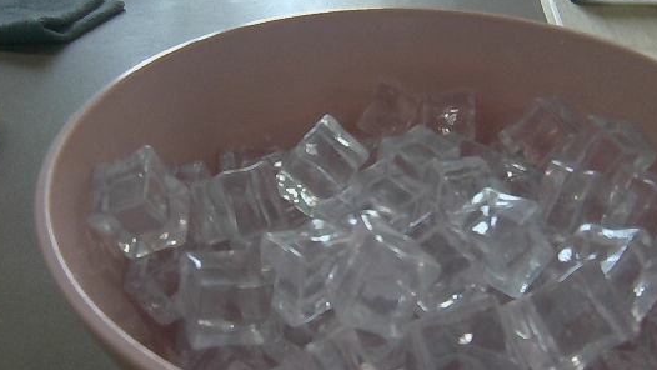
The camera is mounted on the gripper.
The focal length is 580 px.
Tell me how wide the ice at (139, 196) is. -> About 33 mm
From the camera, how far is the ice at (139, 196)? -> About 176 mm
